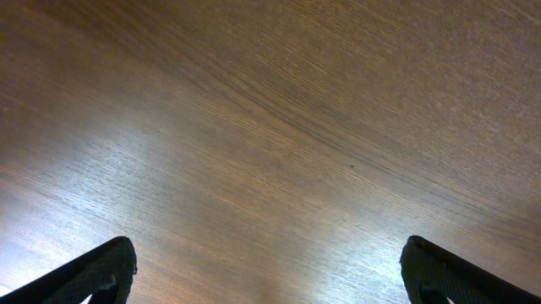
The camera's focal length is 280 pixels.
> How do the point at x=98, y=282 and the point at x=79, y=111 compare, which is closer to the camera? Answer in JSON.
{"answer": "point at x=98, y=282"}
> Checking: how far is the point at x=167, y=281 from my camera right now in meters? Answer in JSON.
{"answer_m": 0.351}
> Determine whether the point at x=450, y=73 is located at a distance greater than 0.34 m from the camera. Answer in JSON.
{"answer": false}
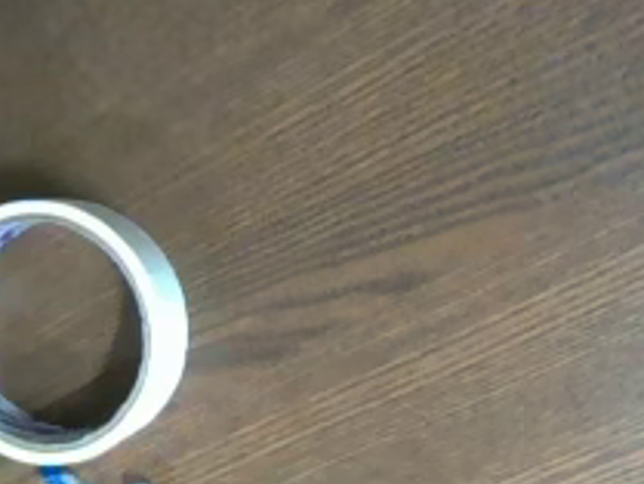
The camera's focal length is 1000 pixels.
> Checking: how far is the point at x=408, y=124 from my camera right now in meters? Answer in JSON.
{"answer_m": 0.325}
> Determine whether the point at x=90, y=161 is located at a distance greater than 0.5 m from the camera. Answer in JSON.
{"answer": false}
